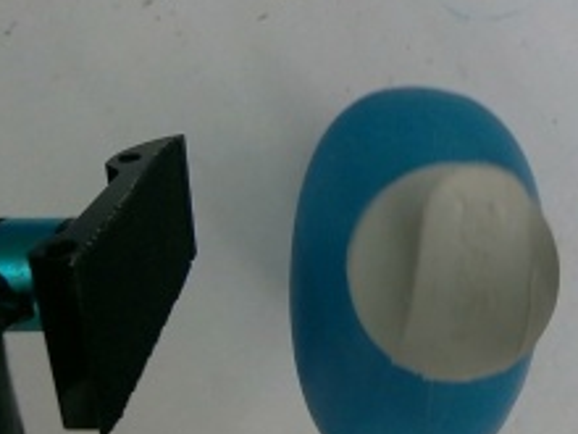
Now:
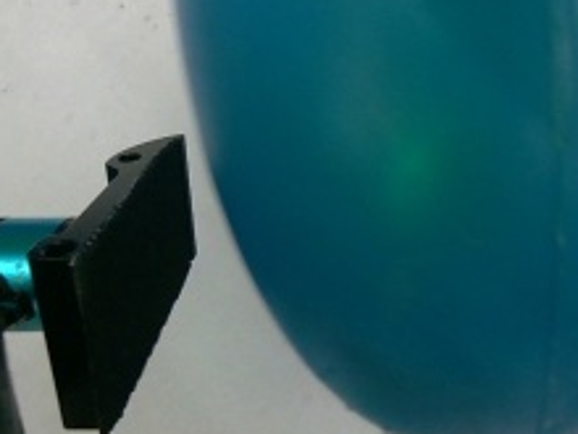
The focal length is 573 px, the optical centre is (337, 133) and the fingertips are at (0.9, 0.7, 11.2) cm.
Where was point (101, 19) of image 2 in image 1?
[138, 27]
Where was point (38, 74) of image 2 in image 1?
[83, 69]
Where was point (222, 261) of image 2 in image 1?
[222, 259]
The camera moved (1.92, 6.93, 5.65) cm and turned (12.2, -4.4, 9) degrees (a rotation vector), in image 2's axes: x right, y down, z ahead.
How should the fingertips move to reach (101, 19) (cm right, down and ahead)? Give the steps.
Match in image 1: (138, 27)
Lens distortion: small
With the camera's turn undone = (138, 27) rotated by (-12.2, 4.4, -9) degrees = (184, 179)
Shift in y = 179 − 19 = 160 px
Pixels from centre = 179 − 133 = 46 px
Depth = (focal length × move down − pixels from centre × move ahead) / shift = (573 × 6.93 − 46 × 5.65) / 160 = (3970.89 − 259.9) / 160 = 3710.99 / 160 = 23.2 cm
Right of the camera = (x − centre x) × depth / focal length = (101 − 337) × 23.2 / 573 = -9.6 cm
Down from the camera = (y − centre y) × depth / focal length = (19 − 133) × 23.2 / 573 = -4.6 cm
Offset = (right, down, depth) − fingertips = (-9.6, -4.6, 23.2) − (0.9, 0.7, 11.2) = (-10.5, -5.3, 12.0) cm
Would the fingertips close on that exact spot? no
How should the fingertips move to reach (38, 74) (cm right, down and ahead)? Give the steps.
Match in image 1: (83, 69)
Lens distortion: small
With the camera's turn undone = (83, 69) rotated by (-12.2, 4.4, -9) degrees = (135, 227)
Shift in y = 227 − 74 = 153 px
Pixels from centre = 227 − 133 = 94 px
Depth = (focal length × move down − pixels from centre × move ahead) / shift = (573 × 6.93 − 94 × 5.65) / 153 = (3970.89 − 531.1) / 153 = 3439.79 / 153 = 22.5 cm
Right of the camera ≈ -11.9 cm
Down from the camera ≈ -2.3 cm
Offset = (right, down, depth) − fingertips = (-11.9, -2.3, 22.5) − (0.9, 0.7, 11.2) = (-12.8, -3.0, 11.3) cm
Would the fingertips close on that exact spot? no
